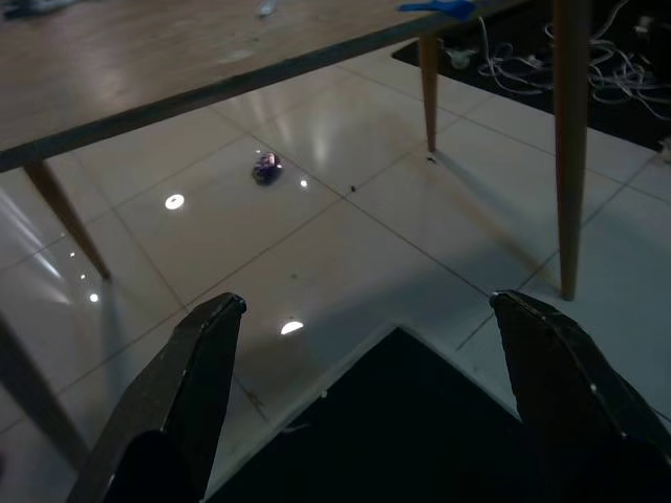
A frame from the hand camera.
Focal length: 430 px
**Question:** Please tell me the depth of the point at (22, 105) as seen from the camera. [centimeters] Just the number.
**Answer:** 41.9

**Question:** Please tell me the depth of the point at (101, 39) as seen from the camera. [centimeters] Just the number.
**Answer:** 52.1

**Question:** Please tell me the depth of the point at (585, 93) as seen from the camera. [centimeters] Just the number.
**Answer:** 69.3

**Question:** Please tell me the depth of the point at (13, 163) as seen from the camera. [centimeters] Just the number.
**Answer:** 36.5

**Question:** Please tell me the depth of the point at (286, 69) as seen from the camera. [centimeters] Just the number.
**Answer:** 39.3

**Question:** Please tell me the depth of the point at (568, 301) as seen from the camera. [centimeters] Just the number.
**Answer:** 97.6

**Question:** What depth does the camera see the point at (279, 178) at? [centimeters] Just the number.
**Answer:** 143.5

